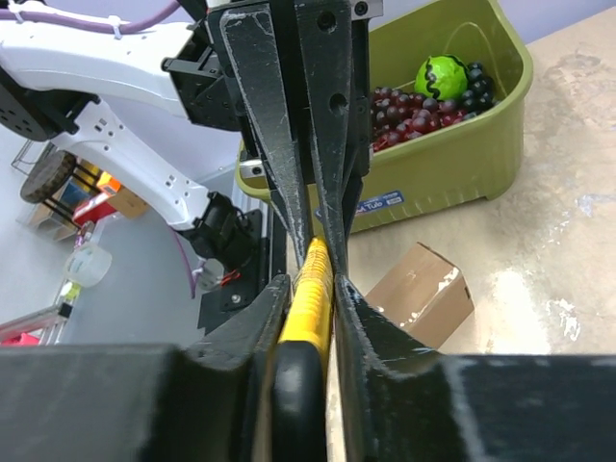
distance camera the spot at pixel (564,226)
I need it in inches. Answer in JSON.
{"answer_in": 17.8}

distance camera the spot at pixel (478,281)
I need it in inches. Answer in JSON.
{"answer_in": 18.3}

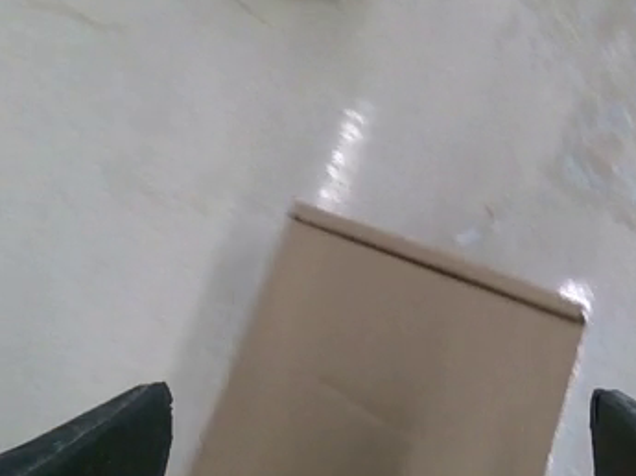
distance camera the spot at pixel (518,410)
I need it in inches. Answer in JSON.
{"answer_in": 8.4}

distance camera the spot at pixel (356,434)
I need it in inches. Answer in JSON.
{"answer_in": 8.3}

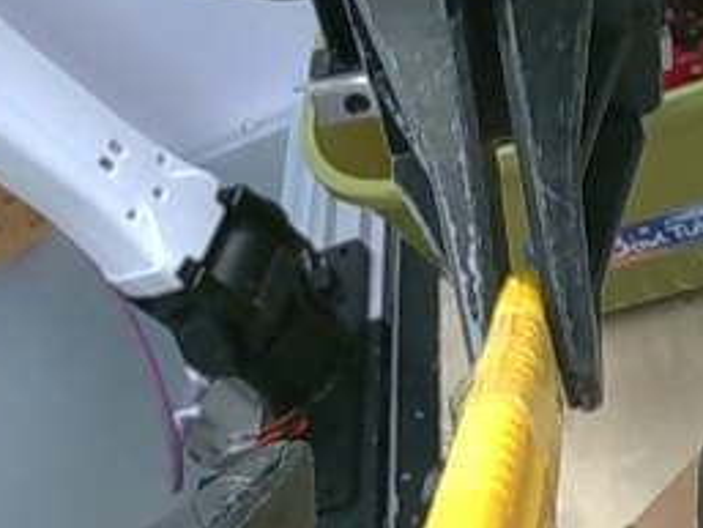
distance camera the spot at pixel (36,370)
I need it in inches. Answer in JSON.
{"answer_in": 33.8}

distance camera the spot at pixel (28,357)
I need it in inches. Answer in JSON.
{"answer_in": 34.5}

